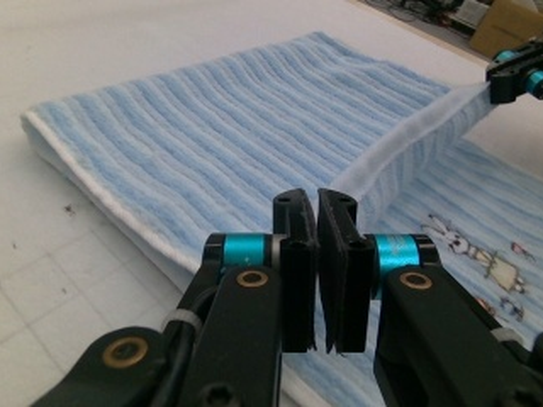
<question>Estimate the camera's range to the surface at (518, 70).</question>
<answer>That's 9.7 inches.</answer>
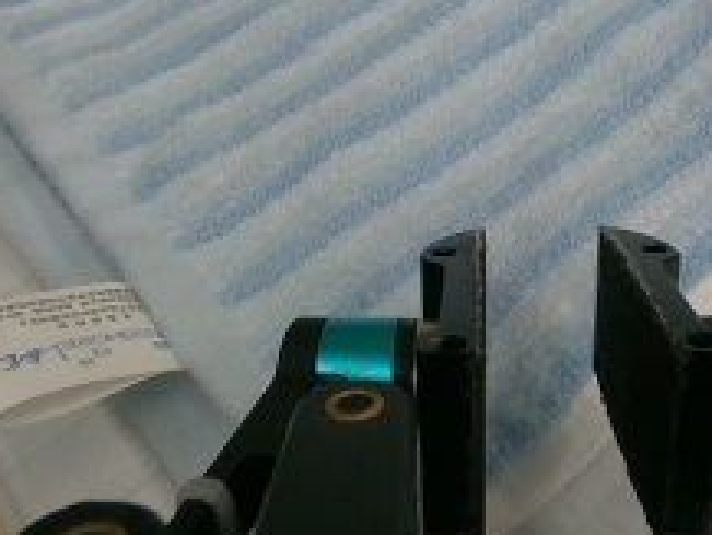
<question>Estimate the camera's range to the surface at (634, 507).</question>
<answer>That's 4.4 inches.</answer>
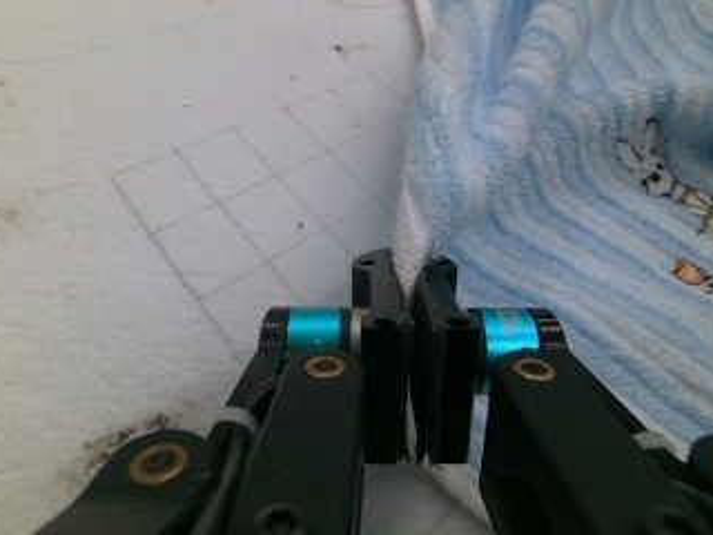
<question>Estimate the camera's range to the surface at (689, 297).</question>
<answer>That's 5.1 inches.</answer>
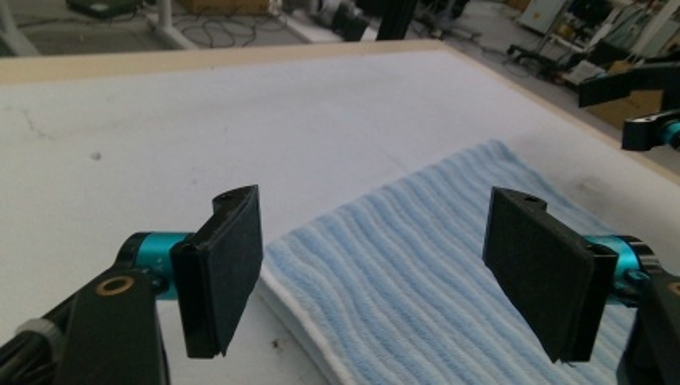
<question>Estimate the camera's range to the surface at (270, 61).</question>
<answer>That's 14.3 inches.</answer>
